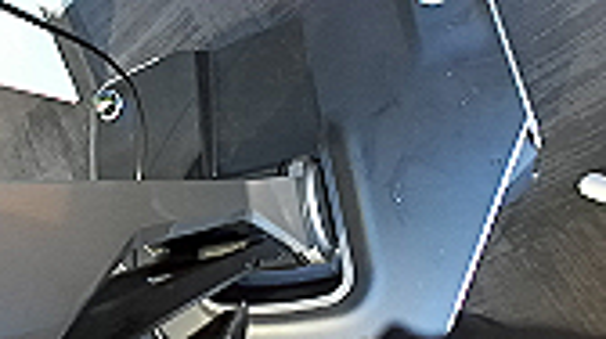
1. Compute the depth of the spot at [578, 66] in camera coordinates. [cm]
55 centimeters
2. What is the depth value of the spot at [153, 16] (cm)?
86 centimeters
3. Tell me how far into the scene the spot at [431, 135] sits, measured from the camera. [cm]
35 centimeters
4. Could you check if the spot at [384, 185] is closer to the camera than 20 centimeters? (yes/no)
no
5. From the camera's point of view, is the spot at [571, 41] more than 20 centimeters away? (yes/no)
yes
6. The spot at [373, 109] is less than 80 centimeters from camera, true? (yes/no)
yes
